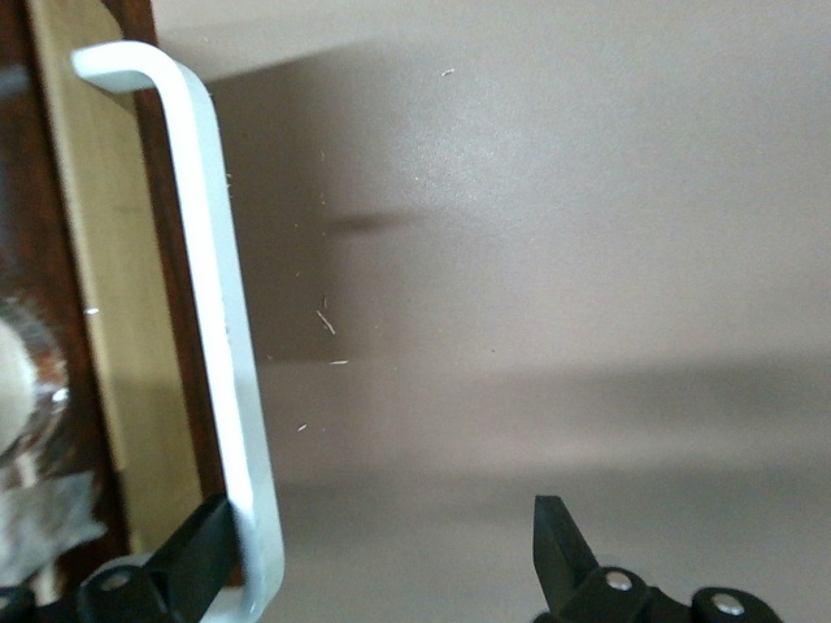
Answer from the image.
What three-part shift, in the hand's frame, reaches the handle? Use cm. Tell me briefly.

Approximately 7.5 centimetres to the left, 13.5 centimetres up and 1.1 centimetres back.

